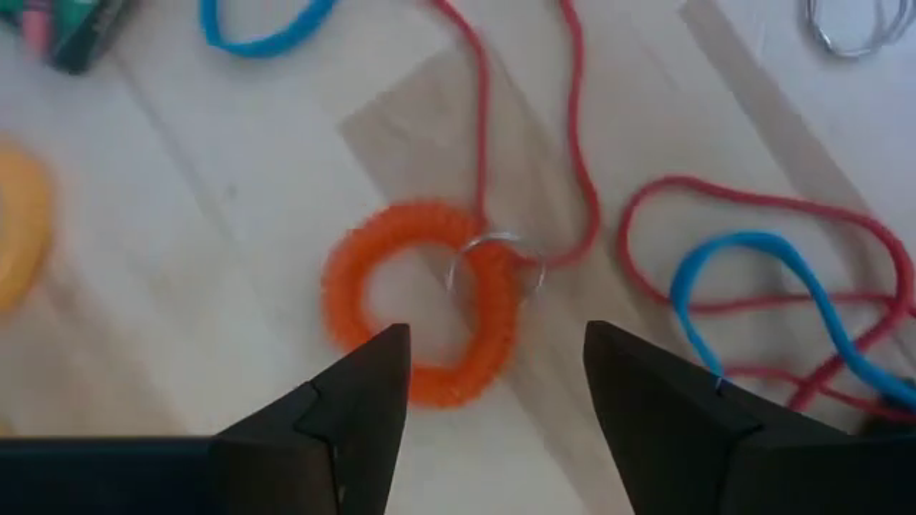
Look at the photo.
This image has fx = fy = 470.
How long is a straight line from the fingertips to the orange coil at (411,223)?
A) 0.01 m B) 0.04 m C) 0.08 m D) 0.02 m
B
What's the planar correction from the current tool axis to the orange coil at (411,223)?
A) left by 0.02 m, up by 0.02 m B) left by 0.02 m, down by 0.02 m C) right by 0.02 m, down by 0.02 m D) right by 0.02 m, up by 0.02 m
A
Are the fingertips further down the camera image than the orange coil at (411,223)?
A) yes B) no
A
